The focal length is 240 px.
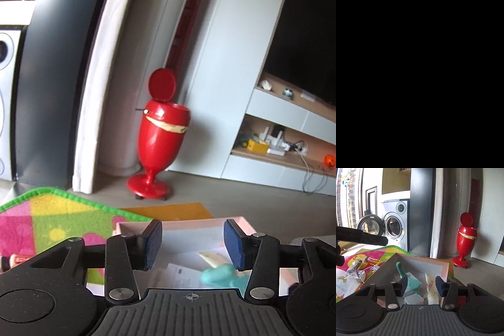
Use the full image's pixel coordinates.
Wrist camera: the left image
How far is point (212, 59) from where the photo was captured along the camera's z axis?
1431 mm

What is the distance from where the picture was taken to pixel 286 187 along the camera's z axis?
2017 millimetres

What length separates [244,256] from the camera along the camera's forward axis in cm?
10.2

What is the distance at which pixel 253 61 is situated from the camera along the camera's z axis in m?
1.442

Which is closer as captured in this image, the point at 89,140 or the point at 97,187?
the point at 89,140

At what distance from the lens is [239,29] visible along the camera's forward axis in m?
1.337

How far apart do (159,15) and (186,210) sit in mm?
1101

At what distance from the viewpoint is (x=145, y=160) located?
4.204 ft

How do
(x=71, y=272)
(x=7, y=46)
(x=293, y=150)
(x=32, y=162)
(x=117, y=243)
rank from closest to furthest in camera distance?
(x=71, y=272) → (x=117, y=243) → (x=7, y=46) → (x=32, y=162) → (x=293, y=150)

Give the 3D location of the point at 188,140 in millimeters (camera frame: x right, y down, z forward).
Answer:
(147, -198, 1680)

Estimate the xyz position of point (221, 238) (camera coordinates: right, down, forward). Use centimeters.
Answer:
(8.3, 11.1, 36.0)

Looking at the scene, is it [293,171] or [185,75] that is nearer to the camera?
[185,75]

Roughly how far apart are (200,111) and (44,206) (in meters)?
1.387

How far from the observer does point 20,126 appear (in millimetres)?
1029

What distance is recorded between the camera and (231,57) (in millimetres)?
1427

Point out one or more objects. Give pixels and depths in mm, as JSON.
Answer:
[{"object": "red pedestal bin", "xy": [163, 134], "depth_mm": 1164}, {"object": "box", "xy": [178, 223], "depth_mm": 315}]

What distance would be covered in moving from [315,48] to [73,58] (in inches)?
69.69

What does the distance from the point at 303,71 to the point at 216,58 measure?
2.574 ft
